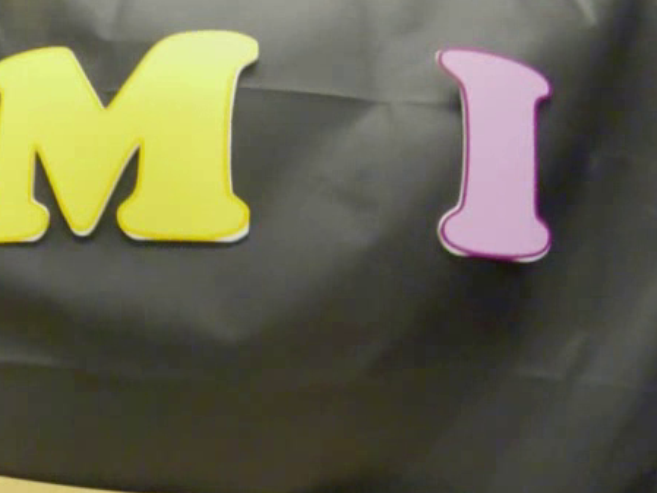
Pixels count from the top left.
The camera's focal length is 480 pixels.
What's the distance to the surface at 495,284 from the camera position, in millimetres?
546 millimetres

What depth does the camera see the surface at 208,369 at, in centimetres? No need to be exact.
50 centimetres

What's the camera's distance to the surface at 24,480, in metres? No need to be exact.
0.46 metres

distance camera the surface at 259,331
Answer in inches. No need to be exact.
20 inches

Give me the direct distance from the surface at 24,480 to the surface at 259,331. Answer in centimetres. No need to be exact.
42 centimetres

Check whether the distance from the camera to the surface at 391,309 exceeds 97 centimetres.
no

